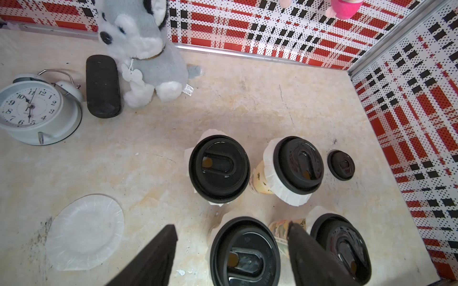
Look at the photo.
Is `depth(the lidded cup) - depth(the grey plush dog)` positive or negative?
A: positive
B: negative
B: negative
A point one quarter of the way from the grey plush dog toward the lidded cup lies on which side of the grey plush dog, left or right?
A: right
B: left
A: right
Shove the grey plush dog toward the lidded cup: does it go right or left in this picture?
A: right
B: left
A: right
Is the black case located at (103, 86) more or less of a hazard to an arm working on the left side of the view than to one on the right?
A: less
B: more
B: more
